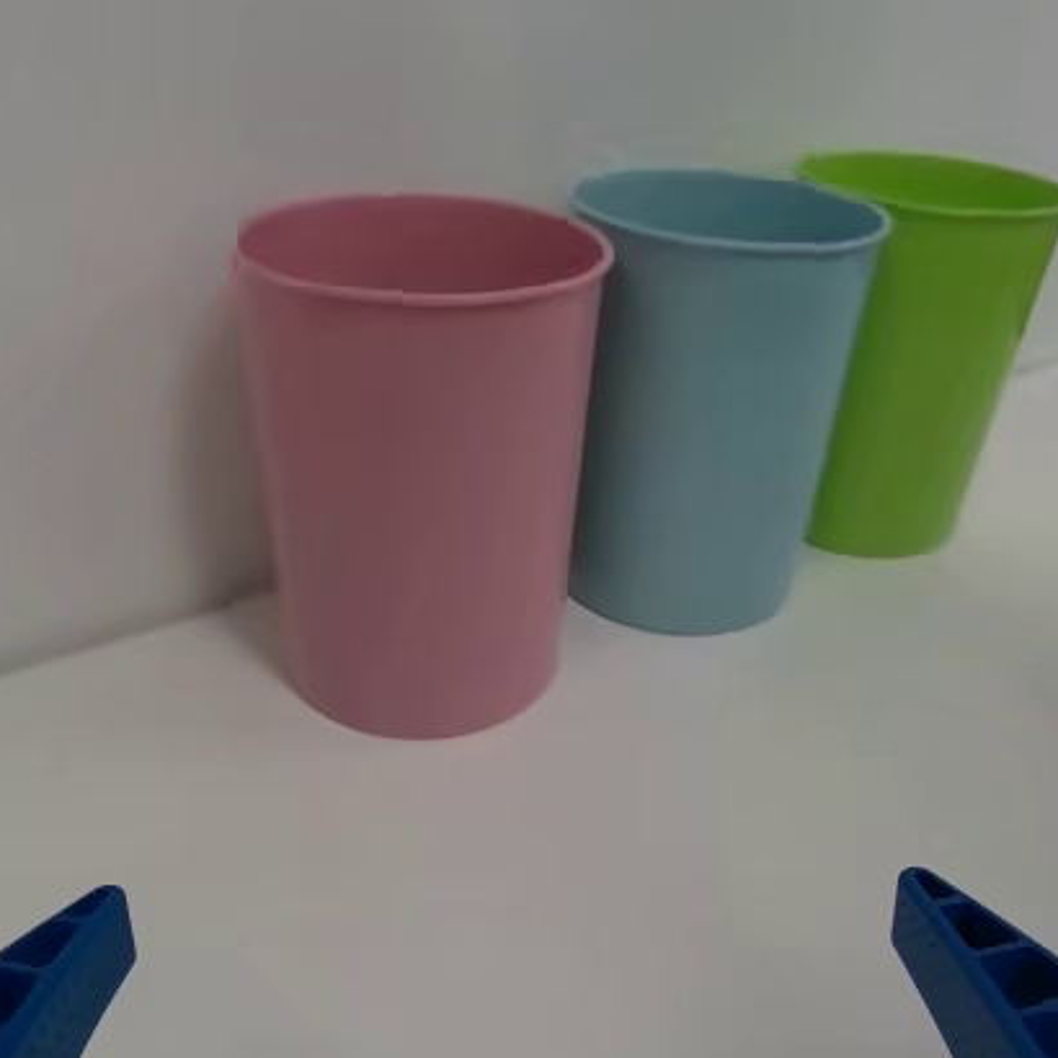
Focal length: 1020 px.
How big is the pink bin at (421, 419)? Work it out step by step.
Actual size ≈ 26.7 cm
Opposite edges: (423, 197), (423, 736)
Size in pixels = 736 - 197 = 539 px
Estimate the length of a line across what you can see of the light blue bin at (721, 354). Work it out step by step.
Actual size ≈ 26.4 cm
Opposite edges: (728, 631), (731, 174)
Size in pixels = sqrt((731 - 728)^2 + (631 - 174)^2) = 457 px
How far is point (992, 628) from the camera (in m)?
0.603
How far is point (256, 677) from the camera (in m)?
0.542
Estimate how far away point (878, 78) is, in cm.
65.4
